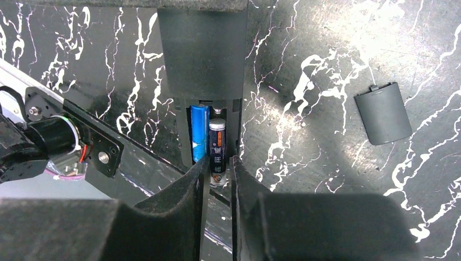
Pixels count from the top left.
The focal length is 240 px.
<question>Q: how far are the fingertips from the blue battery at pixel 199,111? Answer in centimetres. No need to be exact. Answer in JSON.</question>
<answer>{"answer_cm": 4}</answer>
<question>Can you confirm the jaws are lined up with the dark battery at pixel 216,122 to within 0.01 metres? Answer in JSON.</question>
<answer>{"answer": false}</answer>
